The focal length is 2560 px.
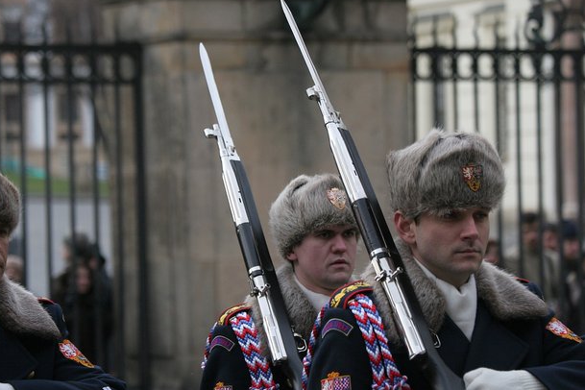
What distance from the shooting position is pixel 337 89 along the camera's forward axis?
1278 cm

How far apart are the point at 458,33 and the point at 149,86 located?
2412cm

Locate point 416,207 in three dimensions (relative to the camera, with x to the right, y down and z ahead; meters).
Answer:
(0.28, 0.03, 5.85)

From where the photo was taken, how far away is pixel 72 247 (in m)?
12.4

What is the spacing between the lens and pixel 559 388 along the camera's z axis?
573 centimetres

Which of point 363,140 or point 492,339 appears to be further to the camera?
point 363,140

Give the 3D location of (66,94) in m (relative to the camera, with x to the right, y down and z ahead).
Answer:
(-1.12, -0.50, 12.70)

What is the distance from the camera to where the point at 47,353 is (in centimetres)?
659

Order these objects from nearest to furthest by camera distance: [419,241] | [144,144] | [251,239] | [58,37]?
[419,241] → [251,239] → [144,144] → [58,37]

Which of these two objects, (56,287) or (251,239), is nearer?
(251,239)

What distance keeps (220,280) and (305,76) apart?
1.14 metres

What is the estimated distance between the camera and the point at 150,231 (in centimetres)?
1270

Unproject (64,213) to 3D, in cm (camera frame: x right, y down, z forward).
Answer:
(-442, 36, 4964)

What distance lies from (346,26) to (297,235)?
17.1ft

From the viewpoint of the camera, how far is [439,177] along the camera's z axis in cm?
580

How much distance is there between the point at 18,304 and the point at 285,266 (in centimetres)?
150

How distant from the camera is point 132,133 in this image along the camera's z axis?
12880 mm

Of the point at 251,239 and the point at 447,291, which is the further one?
the point at 251,239

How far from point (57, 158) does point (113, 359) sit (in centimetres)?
5398

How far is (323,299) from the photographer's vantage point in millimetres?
7578

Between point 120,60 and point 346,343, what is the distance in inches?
284

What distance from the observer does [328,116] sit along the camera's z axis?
6486mm

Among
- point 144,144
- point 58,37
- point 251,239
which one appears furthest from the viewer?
point 58,37
